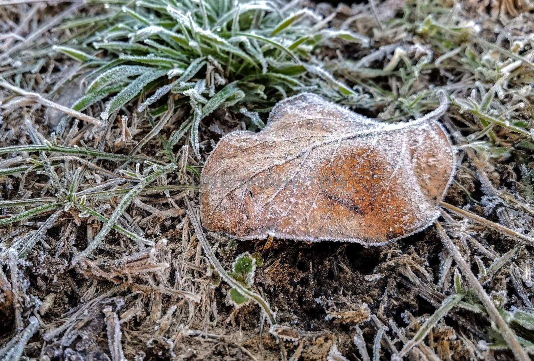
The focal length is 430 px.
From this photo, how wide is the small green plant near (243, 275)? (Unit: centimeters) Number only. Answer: 0.7
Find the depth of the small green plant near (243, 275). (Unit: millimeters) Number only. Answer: 113
